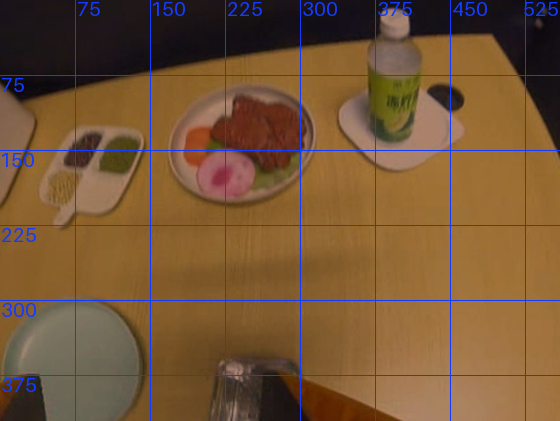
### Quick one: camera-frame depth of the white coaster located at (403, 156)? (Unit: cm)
I'd say 55.6cm.

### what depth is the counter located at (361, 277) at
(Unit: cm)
49.8cm or so.

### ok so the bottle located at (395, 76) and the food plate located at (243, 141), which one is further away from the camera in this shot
The food plate, by depth.

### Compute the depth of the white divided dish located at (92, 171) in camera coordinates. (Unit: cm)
62.6cm from the camera.

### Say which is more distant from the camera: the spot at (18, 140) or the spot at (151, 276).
Probably the spot at (18, 140).

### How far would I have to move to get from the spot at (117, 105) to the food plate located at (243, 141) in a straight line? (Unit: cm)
About 28.6cm.

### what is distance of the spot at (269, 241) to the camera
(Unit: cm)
54.0cm from the camera.

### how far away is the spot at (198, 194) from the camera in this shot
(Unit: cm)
Around 59.3cm.

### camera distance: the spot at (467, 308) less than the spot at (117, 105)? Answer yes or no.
Yes

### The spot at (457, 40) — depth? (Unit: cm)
The camera is 67.2cm from the spot at (457, 40).

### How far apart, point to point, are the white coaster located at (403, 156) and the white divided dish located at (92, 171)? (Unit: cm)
Estimated: 44.7cm.

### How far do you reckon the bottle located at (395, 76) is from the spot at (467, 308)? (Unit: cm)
Roughly 29.2cm.

